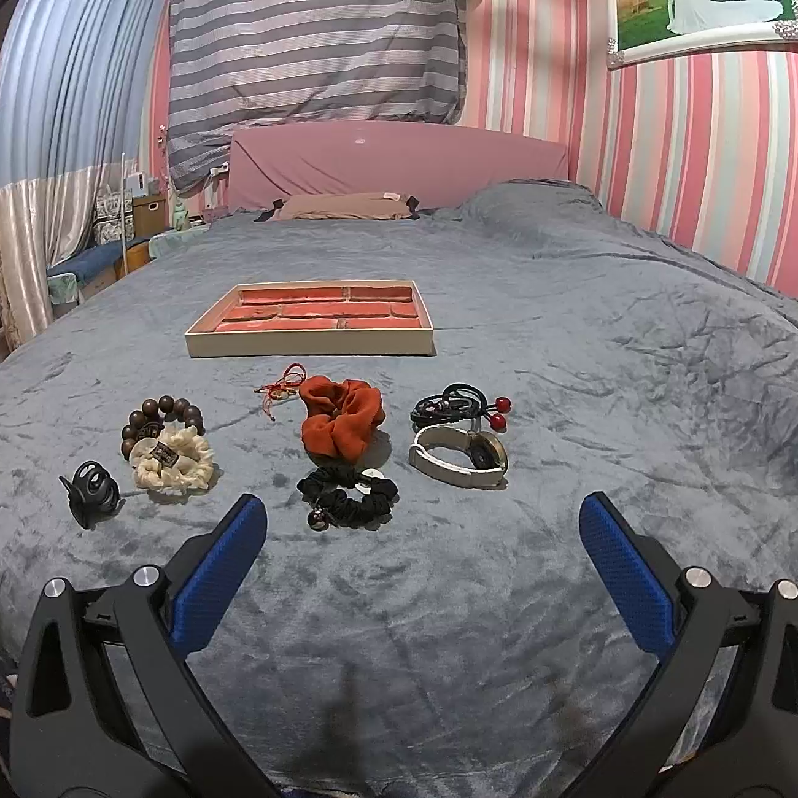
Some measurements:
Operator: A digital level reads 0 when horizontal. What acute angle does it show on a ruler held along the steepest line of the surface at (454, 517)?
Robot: 0°
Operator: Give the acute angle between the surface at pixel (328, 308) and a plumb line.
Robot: 89°
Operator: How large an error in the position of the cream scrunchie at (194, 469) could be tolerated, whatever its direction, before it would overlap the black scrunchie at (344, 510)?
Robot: 7.2cm
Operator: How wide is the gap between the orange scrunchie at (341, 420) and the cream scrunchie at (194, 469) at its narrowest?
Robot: 7.8cm
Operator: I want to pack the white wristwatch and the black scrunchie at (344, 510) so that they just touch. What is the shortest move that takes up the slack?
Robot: 3.5cm
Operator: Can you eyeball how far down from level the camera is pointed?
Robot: 34°
